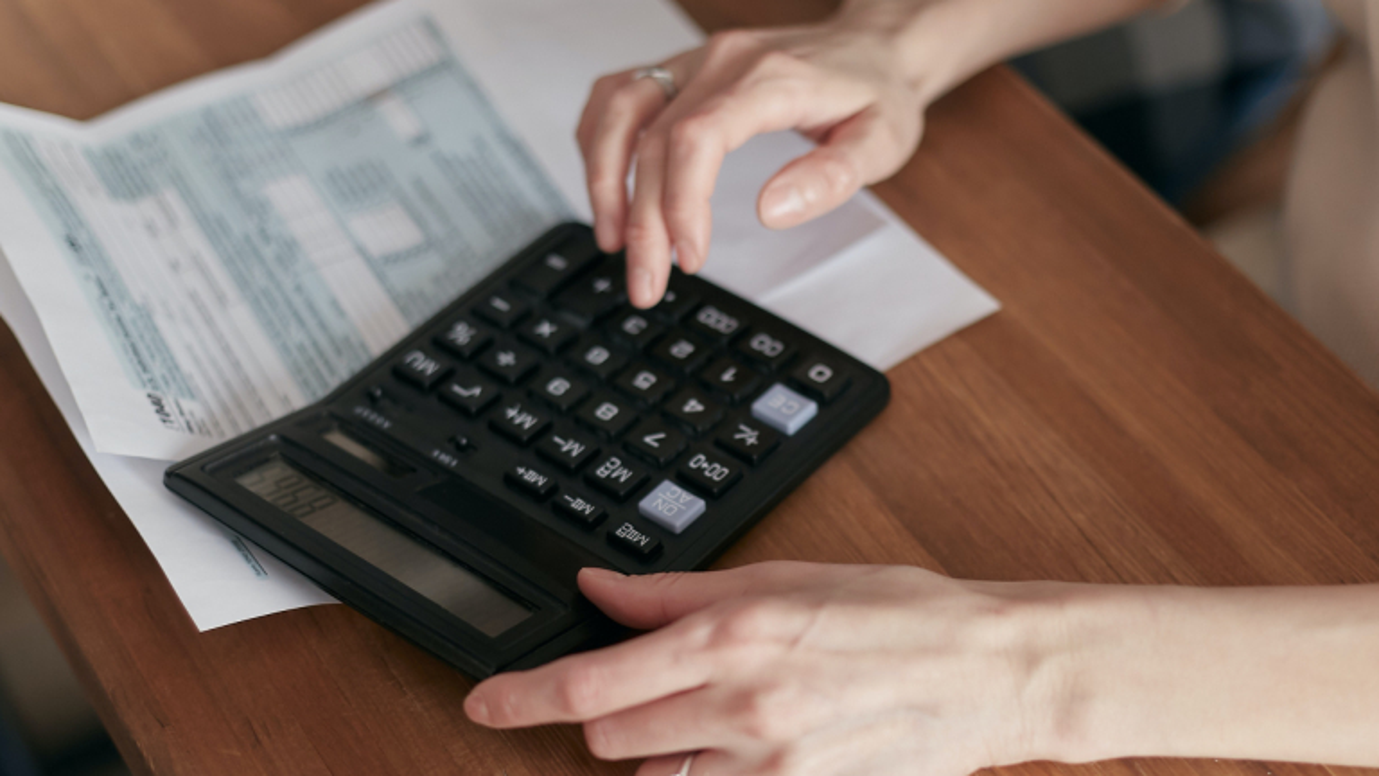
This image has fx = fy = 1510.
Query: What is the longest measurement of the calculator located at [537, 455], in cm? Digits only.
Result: 18.8
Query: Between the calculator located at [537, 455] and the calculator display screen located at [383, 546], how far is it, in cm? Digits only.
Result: 5.2
